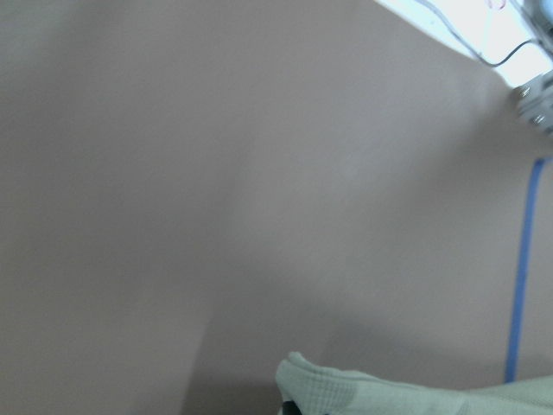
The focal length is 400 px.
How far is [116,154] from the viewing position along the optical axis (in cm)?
22.6

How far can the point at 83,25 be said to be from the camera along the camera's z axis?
240mm

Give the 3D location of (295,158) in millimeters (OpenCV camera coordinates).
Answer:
(13, -34, 266)

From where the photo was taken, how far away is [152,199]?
226mm

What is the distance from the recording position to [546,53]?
583mm

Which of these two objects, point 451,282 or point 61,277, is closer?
point 61,277

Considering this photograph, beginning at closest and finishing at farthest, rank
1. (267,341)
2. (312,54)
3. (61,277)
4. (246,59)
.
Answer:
(61,277) < (267,341) < (246,59) < (312,54)

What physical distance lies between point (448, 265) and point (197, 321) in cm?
17.9

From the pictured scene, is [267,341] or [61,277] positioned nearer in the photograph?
[61,277]

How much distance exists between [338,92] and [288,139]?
0.193 ft

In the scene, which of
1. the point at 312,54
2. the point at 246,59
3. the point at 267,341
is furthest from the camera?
the point at 312,54

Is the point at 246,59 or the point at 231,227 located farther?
the point at 246,59

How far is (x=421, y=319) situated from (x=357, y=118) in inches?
5.73

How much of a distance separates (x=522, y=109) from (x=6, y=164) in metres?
0.380

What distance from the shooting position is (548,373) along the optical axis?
0.288 m

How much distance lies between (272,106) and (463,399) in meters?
0.207

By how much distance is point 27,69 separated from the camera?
8.73 inches

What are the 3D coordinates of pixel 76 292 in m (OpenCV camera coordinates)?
(-0.100, 0.041, 0.201)

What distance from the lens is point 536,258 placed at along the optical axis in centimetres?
31.6

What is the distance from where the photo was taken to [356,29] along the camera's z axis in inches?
12.43

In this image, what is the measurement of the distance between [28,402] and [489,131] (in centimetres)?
36.3

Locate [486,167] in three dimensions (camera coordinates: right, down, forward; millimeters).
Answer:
(169, -34, 324)

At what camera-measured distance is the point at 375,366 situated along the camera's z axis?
24.3 cm
